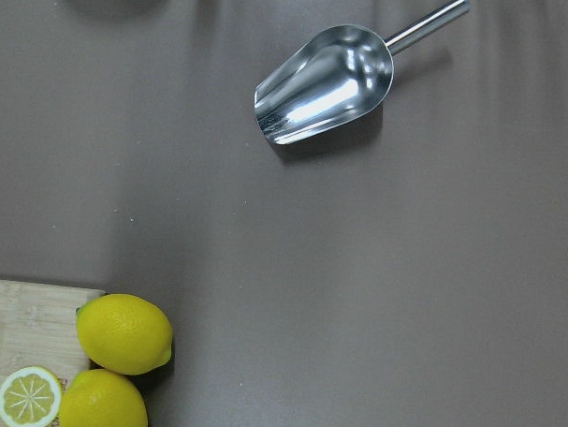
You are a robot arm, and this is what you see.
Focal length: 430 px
Pick the farther one: the point at [157, 328] or the point at [405, 228].
Answer: the point at [405, 228]
What's the camera depth reading for the point at [72, 74], in centimeters?
Answer: 46.8 cm
How far into the scene is the point at [80, 242], counting from the camera, in centimeters?
Answer: 44.3 cm
Let me know the depth of the point at [291, 245]. (in centimeters)
Answer: 44.8 cm
How far into the scene is the point at [61, 195], counting from the camera, in centimeters?
Answer: 44.9 cm
